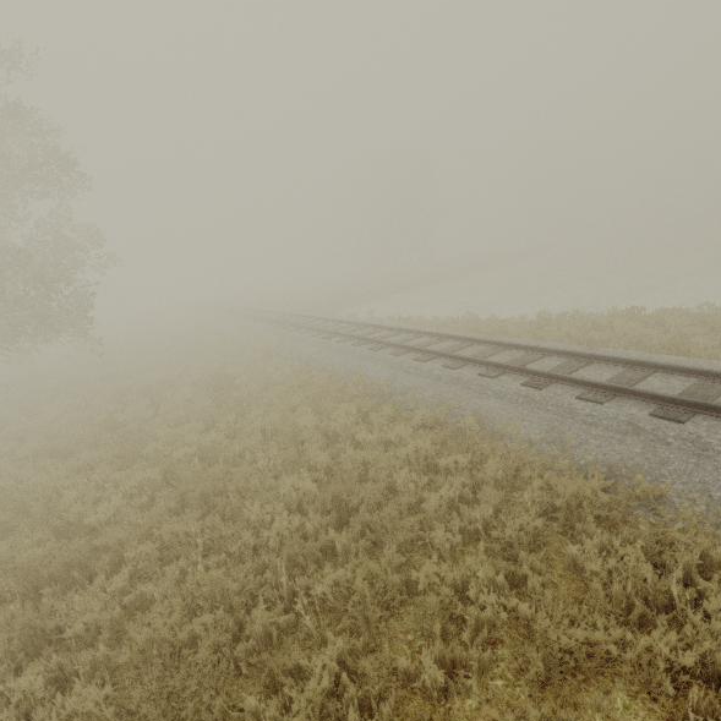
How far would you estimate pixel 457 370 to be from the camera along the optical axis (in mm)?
9956

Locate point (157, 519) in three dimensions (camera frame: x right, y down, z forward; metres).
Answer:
(-3.05, 2.40, 5.96)

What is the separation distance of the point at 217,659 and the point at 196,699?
0.34 meters

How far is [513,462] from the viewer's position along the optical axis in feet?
21.4

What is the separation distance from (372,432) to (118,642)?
526cm

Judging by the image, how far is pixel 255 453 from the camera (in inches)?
327

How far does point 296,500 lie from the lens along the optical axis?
6296 mm

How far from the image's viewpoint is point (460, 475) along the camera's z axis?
6.07 metres

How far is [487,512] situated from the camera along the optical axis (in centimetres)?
535

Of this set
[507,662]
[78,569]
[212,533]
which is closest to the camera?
[507,662]

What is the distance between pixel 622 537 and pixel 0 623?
7625mm

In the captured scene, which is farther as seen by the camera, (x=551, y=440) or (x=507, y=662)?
(x=551, y=440)

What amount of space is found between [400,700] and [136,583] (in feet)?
13.3

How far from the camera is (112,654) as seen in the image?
3.93 m

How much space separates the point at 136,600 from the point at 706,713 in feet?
19.7

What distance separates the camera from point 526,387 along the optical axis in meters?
8.19

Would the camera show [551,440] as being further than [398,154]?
No

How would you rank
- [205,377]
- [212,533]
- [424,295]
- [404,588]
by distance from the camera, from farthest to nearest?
[424,295], [205,377], [212,533], [404,588]

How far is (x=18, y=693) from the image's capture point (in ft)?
12.6

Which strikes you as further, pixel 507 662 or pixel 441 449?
pixel 441 449

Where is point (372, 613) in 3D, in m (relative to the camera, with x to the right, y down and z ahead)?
(0.13, 2.65, 4.06)

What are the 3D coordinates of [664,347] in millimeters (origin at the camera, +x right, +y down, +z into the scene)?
(8402, -374, 10604)
